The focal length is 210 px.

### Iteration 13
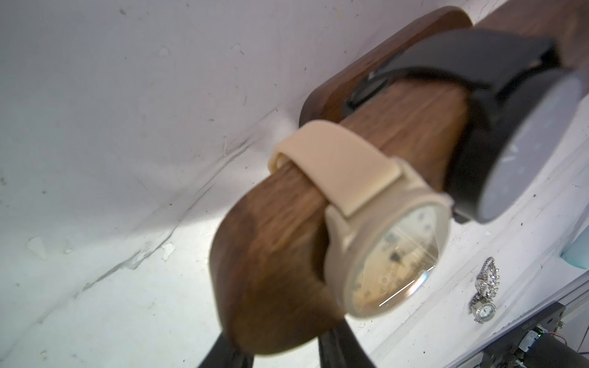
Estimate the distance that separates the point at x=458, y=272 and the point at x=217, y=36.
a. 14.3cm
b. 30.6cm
b.


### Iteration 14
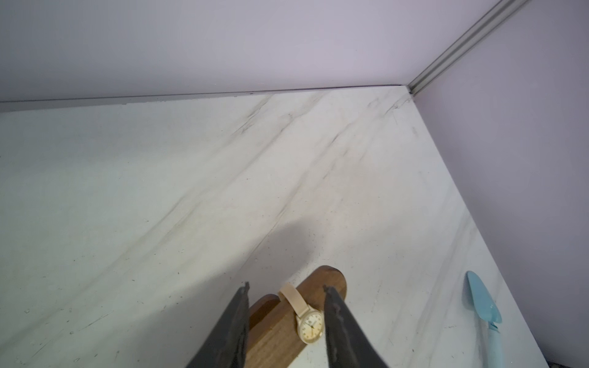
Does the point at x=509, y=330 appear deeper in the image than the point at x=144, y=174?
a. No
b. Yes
b.

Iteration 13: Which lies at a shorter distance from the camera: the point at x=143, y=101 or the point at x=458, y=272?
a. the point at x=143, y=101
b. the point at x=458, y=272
a.

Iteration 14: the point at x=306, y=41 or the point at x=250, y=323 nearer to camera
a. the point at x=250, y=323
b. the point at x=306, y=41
a.


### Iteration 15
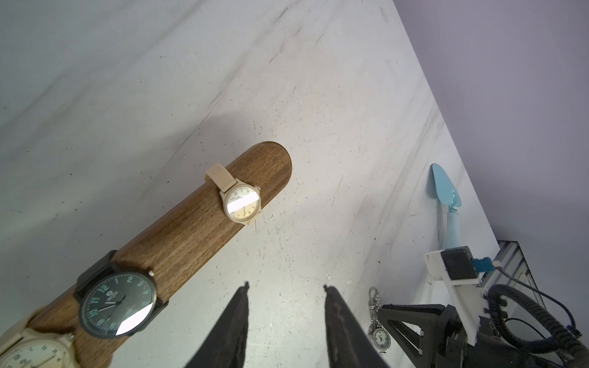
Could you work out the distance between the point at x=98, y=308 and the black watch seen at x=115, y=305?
0.9cm

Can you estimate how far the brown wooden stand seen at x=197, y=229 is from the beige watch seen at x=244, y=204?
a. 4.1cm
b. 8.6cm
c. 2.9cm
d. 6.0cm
a.

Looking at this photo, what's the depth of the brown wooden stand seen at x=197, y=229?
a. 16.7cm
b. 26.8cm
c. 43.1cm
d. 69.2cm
a.

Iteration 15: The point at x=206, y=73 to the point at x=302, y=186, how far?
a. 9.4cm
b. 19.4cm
b.

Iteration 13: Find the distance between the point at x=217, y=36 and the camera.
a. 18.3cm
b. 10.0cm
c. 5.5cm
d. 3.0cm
b.

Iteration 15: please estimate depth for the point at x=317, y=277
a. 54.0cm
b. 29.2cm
b.

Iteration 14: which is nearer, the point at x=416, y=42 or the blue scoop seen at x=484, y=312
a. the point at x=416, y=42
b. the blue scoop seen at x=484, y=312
b.

